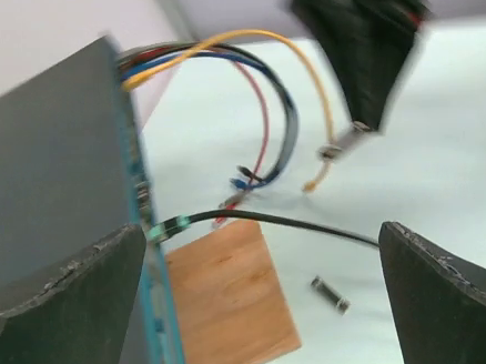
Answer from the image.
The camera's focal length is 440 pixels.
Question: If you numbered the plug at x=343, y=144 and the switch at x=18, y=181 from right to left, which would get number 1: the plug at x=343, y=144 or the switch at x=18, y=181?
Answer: The plug.

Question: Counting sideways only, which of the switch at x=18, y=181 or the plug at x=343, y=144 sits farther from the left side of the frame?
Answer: The plug.

